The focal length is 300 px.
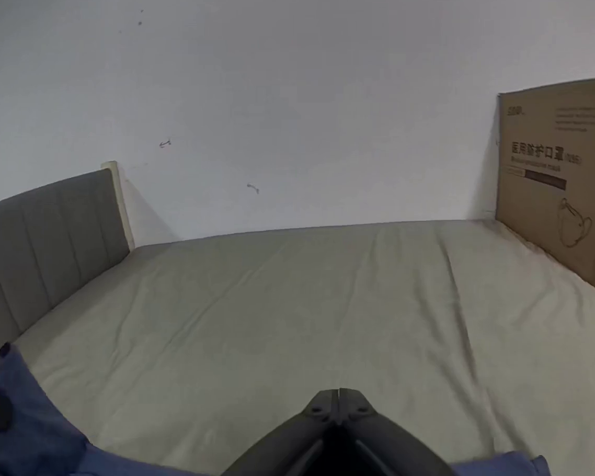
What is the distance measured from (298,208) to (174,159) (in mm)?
522

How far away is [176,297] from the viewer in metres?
0.660

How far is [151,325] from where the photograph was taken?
553mm

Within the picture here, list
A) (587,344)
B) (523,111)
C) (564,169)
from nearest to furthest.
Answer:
(587,344), (564,169), (523,111)

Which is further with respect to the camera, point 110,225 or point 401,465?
point 110,225

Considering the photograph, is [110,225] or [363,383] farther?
[110,225]

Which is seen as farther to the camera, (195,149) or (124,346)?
(195,149)

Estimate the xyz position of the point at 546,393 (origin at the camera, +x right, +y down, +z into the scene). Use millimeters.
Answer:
(309, 190, 245)

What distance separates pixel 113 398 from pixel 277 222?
83.4 cm

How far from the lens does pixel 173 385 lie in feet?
1.242

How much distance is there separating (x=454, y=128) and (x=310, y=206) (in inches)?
23.66

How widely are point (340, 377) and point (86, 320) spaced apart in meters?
0.629

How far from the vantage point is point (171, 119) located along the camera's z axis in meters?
1.030

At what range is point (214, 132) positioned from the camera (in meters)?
1.029

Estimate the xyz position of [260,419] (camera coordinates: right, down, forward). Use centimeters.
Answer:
(-5.0, 21.3, 31.0)

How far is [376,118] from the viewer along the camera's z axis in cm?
95.4

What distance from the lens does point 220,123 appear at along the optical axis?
3.340ft

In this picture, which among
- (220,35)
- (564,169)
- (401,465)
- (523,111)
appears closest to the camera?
(401,465)

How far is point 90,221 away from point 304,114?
0.848 meters

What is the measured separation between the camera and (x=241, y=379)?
381mm

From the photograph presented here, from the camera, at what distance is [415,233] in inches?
35.19

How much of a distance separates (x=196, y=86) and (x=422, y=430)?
1.176m

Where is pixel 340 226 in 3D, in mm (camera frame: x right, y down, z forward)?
(151, -43, 1054)
